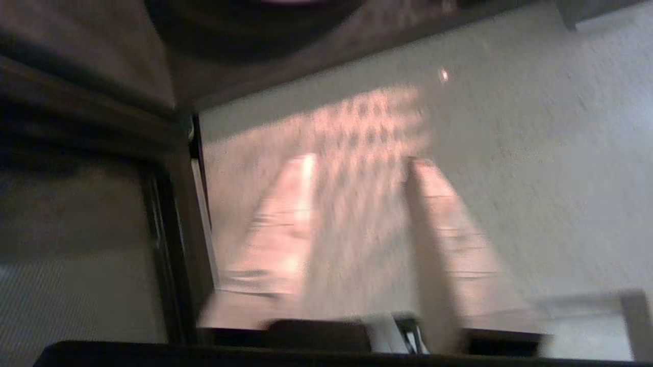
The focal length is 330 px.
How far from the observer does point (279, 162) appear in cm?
34.6

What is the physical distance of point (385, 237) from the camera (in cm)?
31.7

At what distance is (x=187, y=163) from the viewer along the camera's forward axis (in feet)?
1.11

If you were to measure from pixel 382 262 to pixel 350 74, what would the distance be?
19.2 cm

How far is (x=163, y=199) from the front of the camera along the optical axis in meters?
0.33

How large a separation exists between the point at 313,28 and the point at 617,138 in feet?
0.94

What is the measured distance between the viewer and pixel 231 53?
0.981 ft

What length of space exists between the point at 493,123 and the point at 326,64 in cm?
16.6

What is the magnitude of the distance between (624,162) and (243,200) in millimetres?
357

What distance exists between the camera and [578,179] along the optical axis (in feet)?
0.96

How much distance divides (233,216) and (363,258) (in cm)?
14.0

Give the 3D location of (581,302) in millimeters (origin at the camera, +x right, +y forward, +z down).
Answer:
(228, 290, 107)

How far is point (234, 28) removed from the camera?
29.4cm

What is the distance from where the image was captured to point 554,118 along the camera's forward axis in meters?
0.30

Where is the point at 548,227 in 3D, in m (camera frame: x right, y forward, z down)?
(0.200, 0.294, 0.041)

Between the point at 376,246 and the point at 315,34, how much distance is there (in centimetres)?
20.3

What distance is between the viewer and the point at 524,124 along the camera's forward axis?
303mm

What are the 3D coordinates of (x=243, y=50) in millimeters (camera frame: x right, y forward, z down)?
(-77, 297, -120)
